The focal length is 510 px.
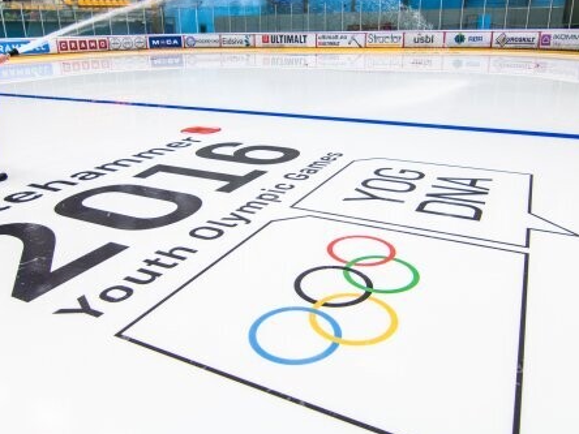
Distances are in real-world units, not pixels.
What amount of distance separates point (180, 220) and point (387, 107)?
471 cm

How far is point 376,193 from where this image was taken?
3697 mm

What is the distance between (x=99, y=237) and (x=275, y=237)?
1035 mm

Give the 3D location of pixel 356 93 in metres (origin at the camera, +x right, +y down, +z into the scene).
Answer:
(1.15, -2.12, 8.66)

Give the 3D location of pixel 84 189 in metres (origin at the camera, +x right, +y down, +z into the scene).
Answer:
(-1.56, -0.21, 3.88)

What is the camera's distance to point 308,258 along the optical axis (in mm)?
2723

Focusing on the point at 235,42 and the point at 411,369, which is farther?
the point at 235,42

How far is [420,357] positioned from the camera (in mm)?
1959

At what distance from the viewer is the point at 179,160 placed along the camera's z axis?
181 inches

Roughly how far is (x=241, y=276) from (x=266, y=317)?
390 mm

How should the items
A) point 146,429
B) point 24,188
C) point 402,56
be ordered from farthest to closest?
1. point 402,56
2. point 24,188
3. point 146,429

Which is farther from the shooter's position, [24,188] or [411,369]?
[24,188]

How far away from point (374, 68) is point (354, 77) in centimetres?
211

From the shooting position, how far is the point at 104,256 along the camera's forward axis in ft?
9.15

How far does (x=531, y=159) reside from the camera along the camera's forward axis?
4.52 m

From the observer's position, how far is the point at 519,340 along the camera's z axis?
2.06m

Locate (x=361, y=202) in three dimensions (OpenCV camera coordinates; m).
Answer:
(0.49, -0.10, 3.53)

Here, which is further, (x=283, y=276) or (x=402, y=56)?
(x=402, y=56)

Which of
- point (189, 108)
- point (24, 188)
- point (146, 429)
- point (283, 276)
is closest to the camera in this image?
point (146, 429)

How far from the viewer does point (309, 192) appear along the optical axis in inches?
148

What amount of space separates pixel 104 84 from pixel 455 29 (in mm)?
13654

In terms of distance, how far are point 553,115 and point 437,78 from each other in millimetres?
4146

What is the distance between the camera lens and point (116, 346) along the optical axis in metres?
2.04
